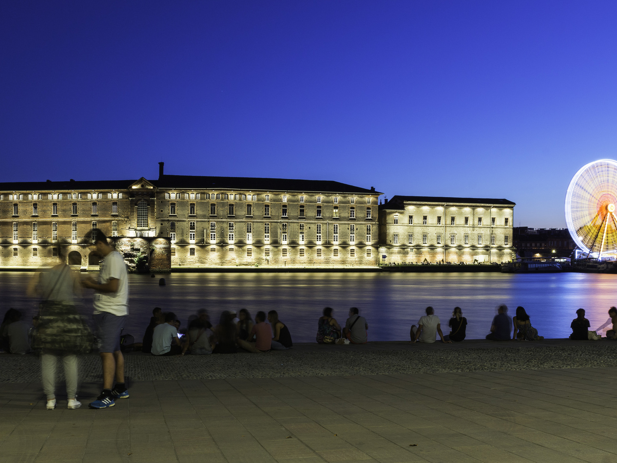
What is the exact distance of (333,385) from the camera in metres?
7.43

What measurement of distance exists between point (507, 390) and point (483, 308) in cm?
2381

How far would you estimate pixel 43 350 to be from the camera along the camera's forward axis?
5.58 metres

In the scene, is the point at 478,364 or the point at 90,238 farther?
the point at 478,364

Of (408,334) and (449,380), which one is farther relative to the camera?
(408,334)

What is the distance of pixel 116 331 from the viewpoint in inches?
230

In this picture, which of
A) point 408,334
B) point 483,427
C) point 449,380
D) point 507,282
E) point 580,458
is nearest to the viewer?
point 580,458

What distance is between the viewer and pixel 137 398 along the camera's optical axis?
20.8 ft

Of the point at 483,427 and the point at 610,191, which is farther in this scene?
the point at 610,191

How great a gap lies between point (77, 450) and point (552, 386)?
223 inches

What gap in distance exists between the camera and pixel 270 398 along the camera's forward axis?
21.4ft

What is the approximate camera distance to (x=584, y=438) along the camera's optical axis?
511cm

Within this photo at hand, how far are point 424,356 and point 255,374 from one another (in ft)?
11.6

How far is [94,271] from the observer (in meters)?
74.4

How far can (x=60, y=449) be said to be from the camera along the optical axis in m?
4.53

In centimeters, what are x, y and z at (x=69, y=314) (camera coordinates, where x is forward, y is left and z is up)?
(563, 230, -79)

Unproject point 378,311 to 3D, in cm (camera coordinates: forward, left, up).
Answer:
(2786, -323, -373)

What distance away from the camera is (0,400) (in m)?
6.14

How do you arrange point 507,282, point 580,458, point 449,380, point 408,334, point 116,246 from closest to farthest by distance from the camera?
point 580,458, point 449,380, point 408,334, point 507,282, point 116,246

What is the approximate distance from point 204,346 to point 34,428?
5818mm

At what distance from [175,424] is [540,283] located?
198 feet

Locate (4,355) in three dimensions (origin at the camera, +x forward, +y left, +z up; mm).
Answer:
(10260, 5351, -2186)

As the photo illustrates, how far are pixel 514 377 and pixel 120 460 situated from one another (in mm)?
5719
